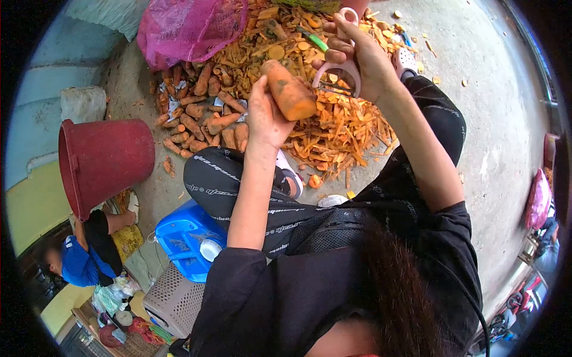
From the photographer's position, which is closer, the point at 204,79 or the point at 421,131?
the point at 421,131

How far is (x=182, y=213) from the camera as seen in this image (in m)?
0.45

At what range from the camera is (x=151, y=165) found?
0.81 metres

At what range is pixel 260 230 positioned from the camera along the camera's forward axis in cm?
32.3

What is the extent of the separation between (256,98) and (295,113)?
0.06m

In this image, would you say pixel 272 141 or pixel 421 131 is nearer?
pixel 421 131

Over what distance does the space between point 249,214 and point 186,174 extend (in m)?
0.15

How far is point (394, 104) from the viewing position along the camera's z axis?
0.19m

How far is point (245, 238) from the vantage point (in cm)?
30.8

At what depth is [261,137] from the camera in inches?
10.47

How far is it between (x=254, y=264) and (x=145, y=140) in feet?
2.98

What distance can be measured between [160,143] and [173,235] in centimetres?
55.9

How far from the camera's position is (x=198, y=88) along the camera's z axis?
1.942 ft

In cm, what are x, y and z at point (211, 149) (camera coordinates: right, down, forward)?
(-14.8, -5.8, 33.5)

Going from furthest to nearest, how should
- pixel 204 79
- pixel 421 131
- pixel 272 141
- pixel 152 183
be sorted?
pixel 152 183 → pixel 204 79 → pixel 272 141 → pixel 421 131

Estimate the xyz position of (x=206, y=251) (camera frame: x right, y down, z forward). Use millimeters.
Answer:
(-228, 206, 453)

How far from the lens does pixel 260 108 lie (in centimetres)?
25.0

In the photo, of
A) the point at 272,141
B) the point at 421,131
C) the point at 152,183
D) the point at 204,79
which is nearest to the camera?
the point at 421,131

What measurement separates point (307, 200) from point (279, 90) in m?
0.54

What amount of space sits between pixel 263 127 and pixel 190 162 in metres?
0.16

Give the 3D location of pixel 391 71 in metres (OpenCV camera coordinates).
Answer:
(0.124, -0.128, 0.164)

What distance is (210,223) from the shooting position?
0.46 metres

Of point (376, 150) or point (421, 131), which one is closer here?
point (421, 131)
